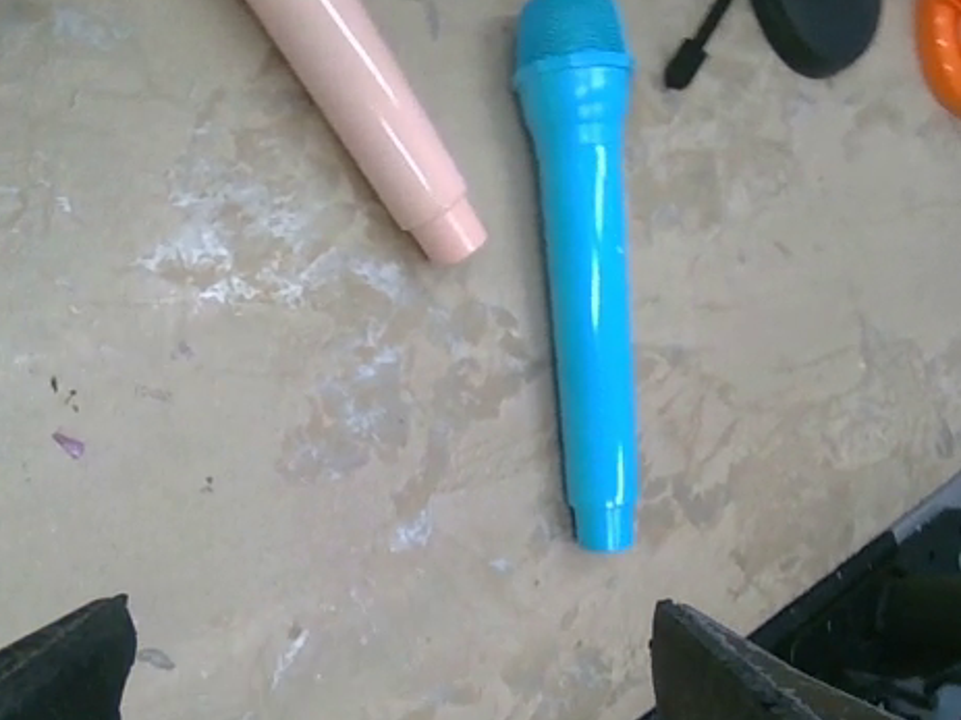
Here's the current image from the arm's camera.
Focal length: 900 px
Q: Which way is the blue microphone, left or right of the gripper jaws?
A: right
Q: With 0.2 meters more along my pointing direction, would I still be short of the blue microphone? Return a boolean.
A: true
